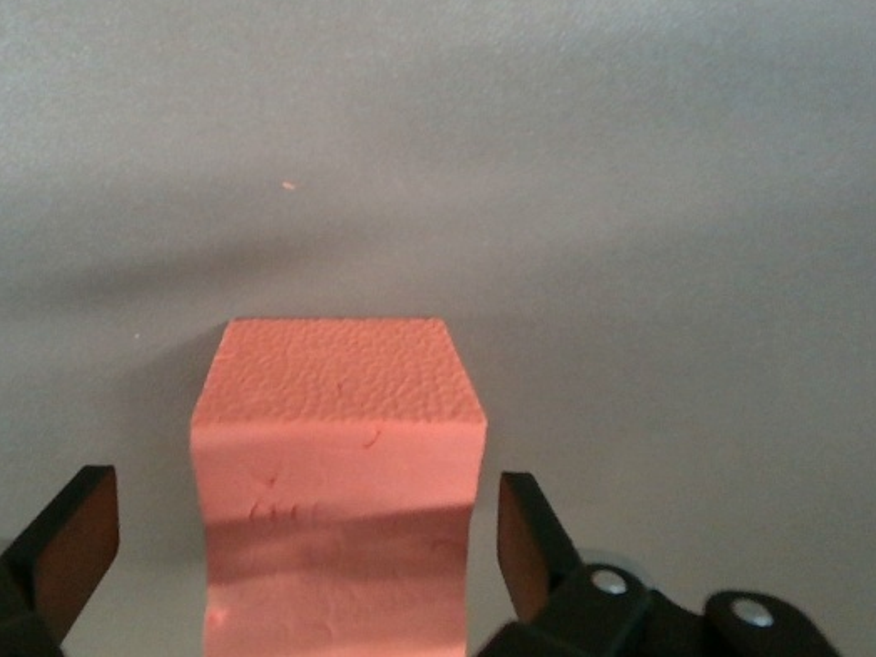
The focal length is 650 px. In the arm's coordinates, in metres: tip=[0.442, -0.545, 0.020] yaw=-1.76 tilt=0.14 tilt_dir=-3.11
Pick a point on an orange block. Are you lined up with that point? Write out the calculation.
Orange block: at (340, 482)
Going straight down, the gripper lands at: (308, 507)
Gap right in the picture: about 0.007 m
Gap up in the picture: about 0.026 m
Picture right, in the arm's axes = (cos(yaw), sin(yaw)) = (cos(-1.76), sin(-1.76)) = (-0.188, -0.982)
Picture up, in the arm's axes = (-sin(yaw), cos(yaw)) = (0.982, -0.188)
Move = gap right * picture right + gap up * picture up = 0.007 * (-0.188, -0.982) + 0.026 * (0.982, -0.188) = (0.024, -0.012) m
Target = tip + move = (0.442, -0.545) + (0.024, -0.012) = (0.466, -0.557) m
Length of the move = sqrt(0.024^2 + (-0.012)^2) = 0.027 m
Lined up (within 0.02 m)? 0.027 >= 0.02, so no
